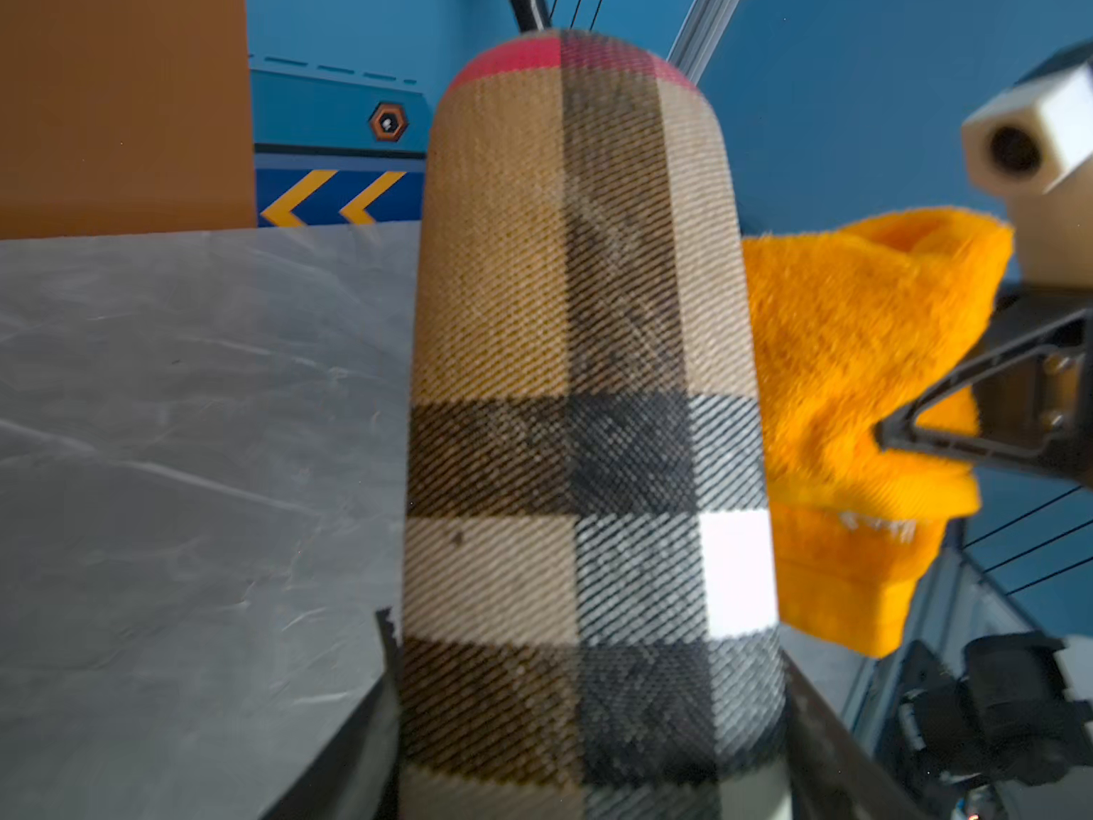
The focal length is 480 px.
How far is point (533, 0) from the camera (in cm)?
45.7
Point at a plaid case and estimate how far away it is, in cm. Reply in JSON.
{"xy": [592, 676], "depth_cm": 6.3}
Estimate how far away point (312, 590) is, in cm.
32.7
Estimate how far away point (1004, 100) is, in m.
0.175
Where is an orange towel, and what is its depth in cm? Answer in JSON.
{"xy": [872, 300], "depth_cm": 15.9}
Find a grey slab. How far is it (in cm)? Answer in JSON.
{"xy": [166, 383], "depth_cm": 37.1}
